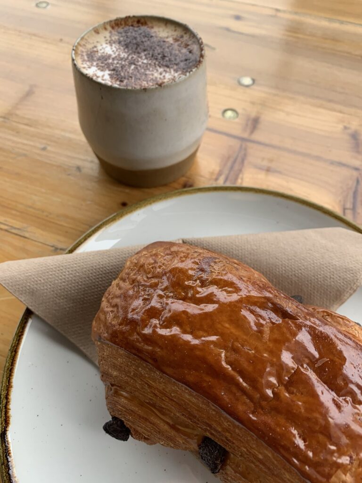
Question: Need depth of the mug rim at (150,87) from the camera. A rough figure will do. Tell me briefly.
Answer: Its depth is about 408 mm.

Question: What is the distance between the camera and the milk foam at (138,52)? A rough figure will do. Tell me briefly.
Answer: Depth: 439 mm.

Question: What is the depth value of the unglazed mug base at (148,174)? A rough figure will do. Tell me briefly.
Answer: 470 mm from the camera.

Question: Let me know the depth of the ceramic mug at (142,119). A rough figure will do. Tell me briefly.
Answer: I'd estimate 421 mm.

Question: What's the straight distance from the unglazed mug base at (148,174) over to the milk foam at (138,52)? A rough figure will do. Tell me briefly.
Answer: Close to 79 mm.

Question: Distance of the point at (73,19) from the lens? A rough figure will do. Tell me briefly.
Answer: It's roughly 614 mm from the lens.

